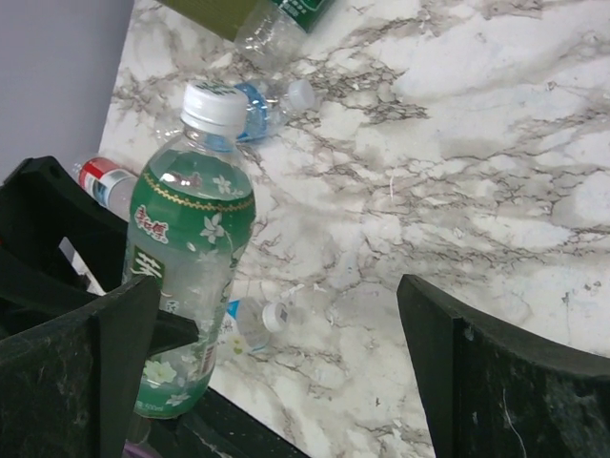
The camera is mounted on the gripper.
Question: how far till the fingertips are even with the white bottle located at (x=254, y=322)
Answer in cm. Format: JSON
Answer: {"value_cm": 12.8}

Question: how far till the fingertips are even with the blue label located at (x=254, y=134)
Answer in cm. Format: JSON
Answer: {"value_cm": 31.9}

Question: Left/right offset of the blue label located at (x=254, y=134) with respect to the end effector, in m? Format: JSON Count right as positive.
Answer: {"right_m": -0.037}

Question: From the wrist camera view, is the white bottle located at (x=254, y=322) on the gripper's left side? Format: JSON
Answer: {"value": true}

